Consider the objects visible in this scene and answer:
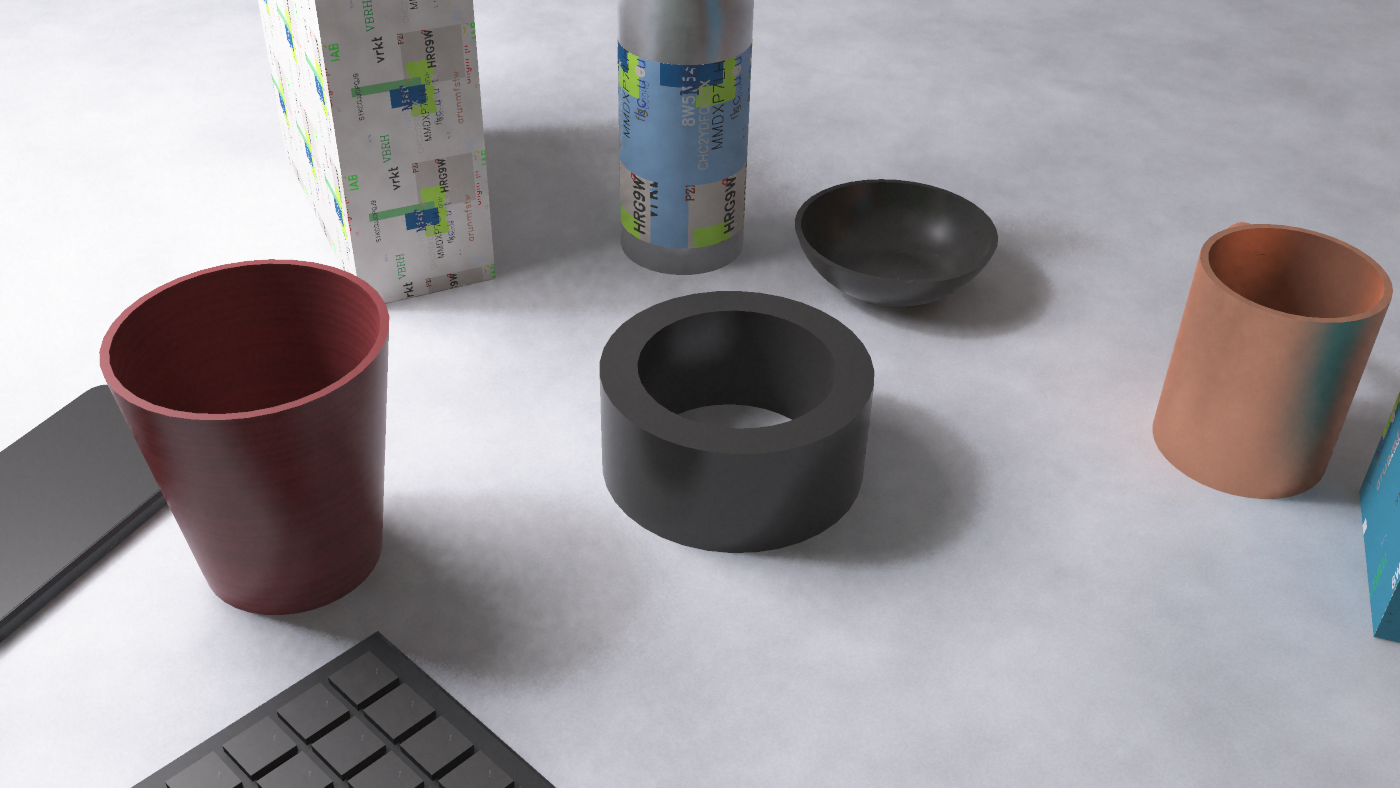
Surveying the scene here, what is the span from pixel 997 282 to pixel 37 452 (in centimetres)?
42.9

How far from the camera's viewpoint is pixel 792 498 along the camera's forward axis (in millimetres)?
510

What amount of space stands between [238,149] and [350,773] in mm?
450

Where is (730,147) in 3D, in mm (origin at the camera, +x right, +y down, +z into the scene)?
(14, -113, 642)

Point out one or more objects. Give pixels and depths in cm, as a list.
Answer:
- bowl (895, 240): 69.2 cm
- mug (1265, 365): 51.7 cm

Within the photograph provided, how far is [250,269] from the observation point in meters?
0.49

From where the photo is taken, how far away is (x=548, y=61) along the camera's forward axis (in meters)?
0.86

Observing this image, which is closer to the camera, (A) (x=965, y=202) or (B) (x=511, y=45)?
(A) (x=965, y=202)

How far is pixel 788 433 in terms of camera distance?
502 mm

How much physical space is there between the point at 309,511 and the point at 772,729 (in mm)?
168

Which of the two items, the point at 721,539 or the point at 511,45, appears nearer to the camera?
the point at 721,539

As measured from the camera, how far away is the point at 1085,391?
606 mm

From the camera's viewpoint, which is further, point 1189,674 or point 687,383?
point 687,383

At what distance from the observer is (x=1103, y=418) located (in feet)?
1.94

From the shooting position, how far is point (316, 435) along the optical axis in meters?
0.44

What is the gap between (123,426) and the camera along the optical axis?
560mm

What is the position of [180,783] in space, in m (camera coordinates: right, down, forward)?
(-0.154, 0.116, 0.414)

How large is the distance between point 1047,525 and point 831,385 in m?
0.10
